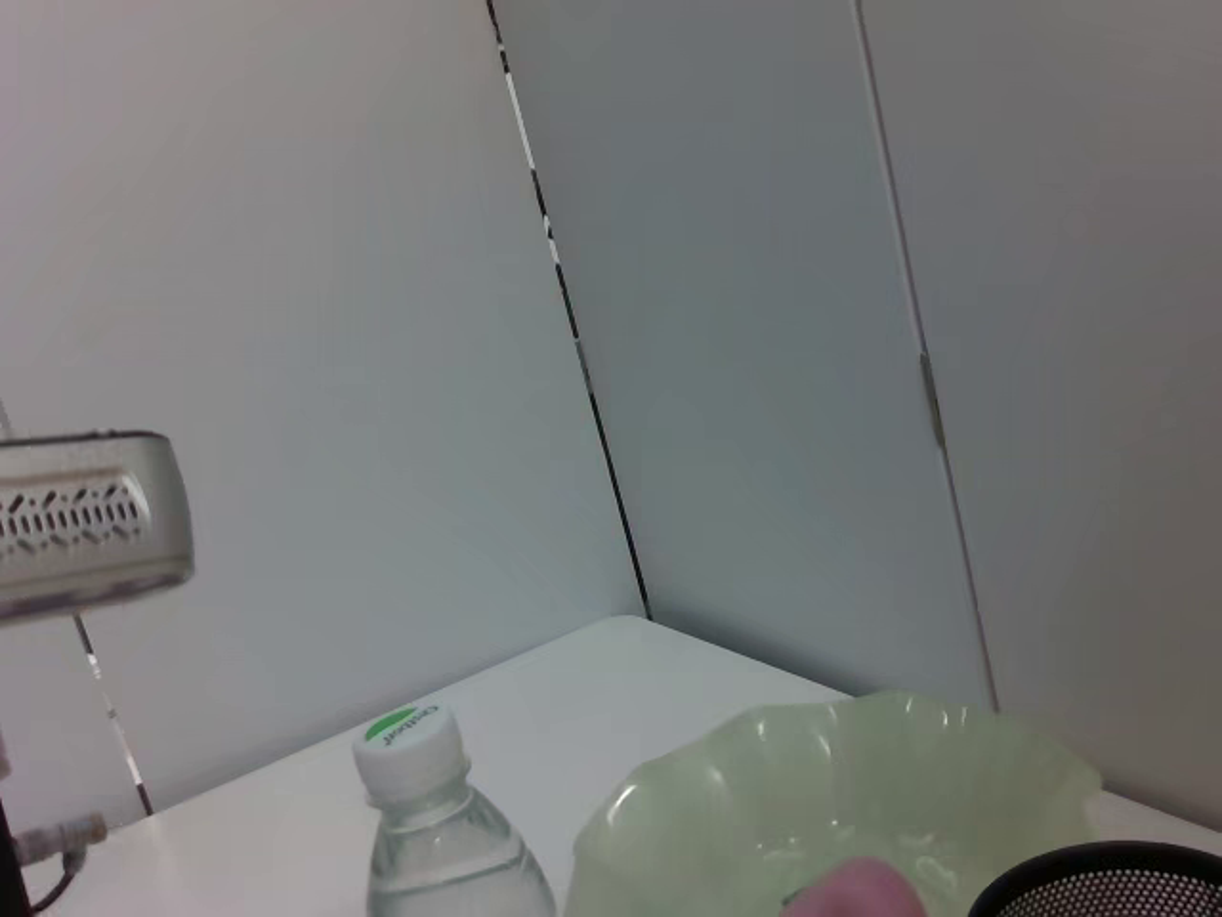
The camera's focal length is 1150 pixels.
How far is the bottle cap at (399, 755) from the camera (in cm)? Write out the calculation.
Real size ~ 3.0 cm
Opposite edges: (360, 769), (459, 736)
Size in pixels = sqrt((459 - 360)**2 + (769 - 736)**2) = 104 px
Distance from the camera = focal length * real size / size in pixels = 1150 * 3.0 / 104 = 33.2 cm
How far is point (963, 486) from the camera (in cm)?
57.0
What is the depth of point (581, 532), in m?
0.935
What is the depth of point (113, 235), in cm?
76.9
